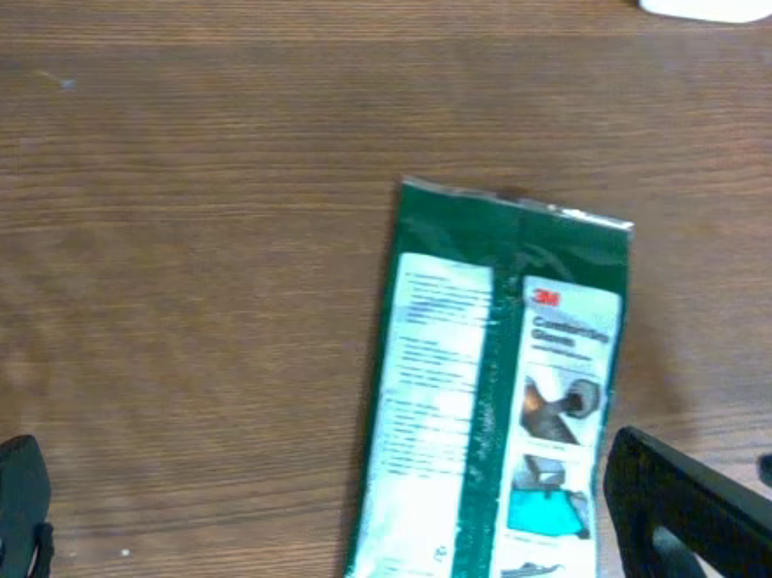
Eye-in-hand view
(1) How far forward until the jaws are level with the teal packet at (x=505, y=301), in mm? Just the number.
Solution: 203
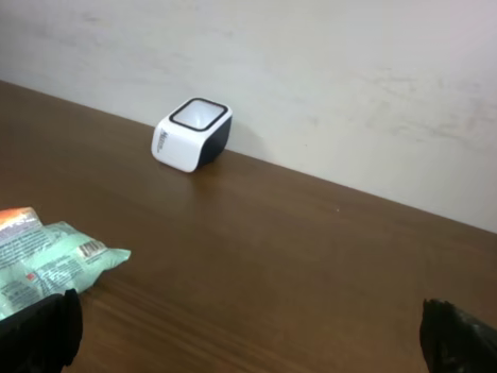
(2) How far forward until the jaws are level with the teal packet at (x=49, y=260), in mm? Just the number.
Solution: 155
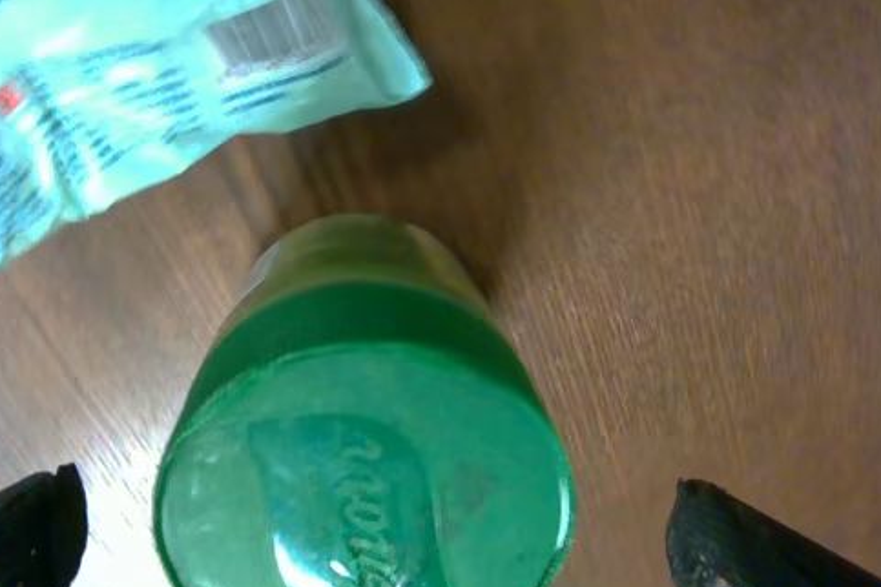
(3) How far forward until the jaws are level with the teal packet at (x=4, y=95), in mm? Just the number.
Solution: 51
